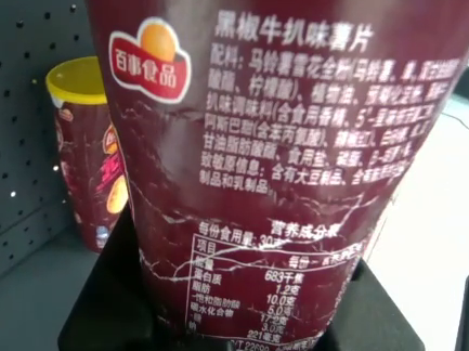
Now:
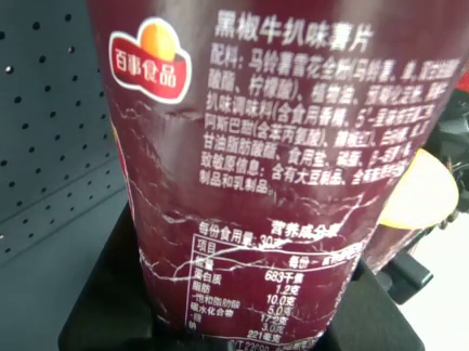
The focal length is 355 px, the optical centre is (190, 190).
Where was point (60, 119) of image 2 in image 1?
[29, 147]
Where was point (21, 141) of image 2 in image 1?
out of view
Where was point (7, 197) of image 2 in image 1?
out of view
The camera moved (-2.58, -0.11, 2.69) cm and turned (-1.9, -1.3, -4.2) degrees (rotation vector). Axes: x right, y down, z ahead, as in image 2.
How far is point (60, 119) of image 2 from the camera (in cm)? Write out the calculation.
Match in image 1: (29, 147)
Lens distortion: small
Corrected for the turn = (29, 147) rotated by (1.9, 1.3, 4.2) degrees = (42, 124)
Shift in x = 42 - 60 = -18 px
Pixels from centre = 42 - 190 = -148 px
Depth = (focal length * move right - pixels from centre * move ahead) / shift = (355 * (-2.58) - (-148) * 2.69) / (-18) = (-915.9 - (-398.12)) / (-18) = -517.78 / (-18) = 28.8 cm
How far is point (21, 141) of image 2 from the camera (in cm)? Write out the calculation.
Match in image 1: out of view, so can't triangulate
Depth by eye ≈ 26.9 cm
